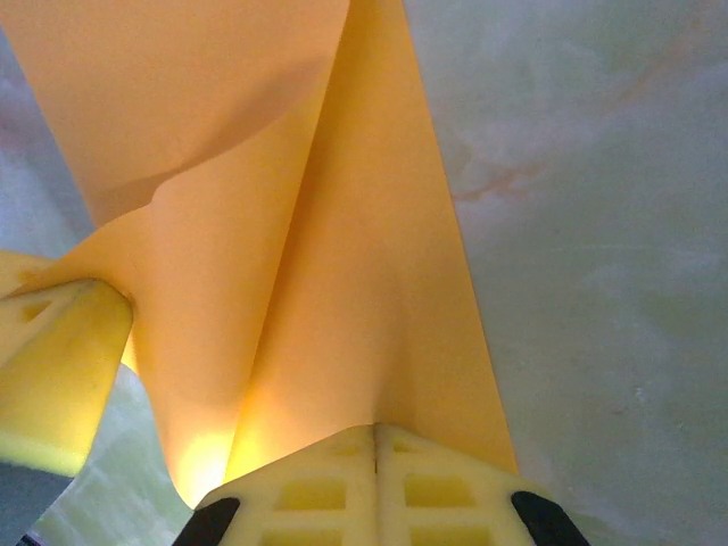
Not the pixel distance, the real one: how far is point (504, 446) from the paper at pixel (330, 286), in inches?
Roughly 1.7 in
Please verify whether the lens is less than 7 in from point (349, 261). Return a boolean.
True
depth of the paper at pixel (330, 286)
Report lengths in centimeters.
Roughly 8.5 cm
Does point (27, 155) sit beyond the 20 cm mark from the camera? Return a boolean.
False
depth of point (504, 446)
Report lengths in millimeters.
Roughly 78 mm
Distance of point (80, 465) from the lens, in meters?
Roughly 0.095 m
